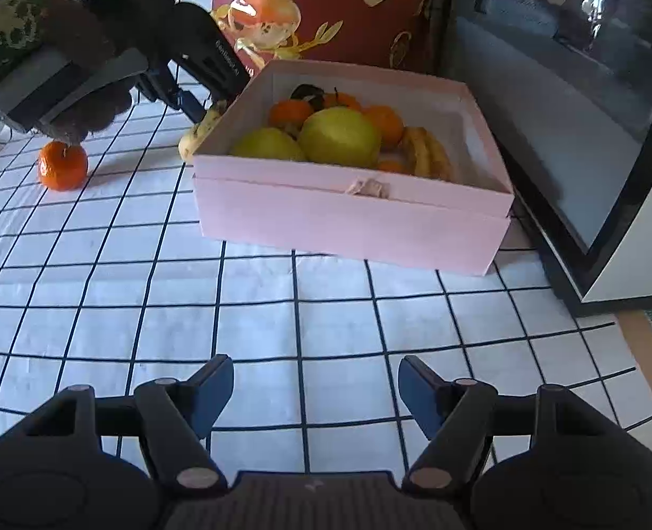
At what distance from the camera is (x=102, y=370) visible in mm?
189

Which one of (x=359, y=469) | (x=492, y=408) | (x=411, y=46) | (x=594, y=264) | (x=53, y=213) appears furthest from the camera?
(x=411, y=46)

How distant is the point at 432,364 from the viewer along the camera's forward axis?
0.679ft

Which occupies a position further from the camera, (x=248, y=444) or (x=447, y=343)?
(x=447, y=343)

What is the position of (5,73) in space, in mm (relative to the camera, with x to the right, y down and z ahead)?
(-164, -100, 135)

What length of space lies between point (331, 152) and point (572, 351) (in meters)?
0.216

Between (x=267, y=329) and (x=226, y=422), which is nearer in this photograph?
(x=226, y=422)

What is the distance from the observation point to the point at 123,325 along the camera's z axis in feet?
0.693

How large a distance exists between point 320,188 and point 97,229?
17.7cm

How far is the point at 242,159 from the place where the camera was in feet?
0.725

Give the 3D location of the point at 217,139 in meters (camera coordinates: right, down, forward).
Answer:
(-0.072, -0.085, 0.251)

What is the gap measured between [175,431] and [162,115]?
1.372ft

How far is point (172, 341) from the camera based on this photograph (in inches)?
8.15

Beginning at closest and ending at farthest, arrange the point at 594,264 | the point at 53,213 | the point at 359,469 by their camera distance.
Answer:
the point at 359,469
the point at 594,264
the point at 53,213

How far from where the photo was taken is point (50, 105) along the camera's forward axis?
0.173m

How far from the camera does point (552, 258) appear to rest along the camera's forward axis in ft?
0.818

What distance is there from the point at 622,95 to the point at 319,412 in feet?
0.811

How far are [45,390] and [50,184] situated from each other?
0.633ft

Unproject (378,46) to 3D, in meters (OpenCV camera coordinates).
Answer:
(0.058, -0.232, 0.374)

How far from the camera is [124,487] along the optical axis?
48 millimetres

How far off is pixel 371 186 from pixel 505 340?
122mm

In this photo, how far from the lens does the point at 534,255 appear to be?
274 millimetres

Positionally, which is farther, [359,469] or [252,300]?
[252,300]
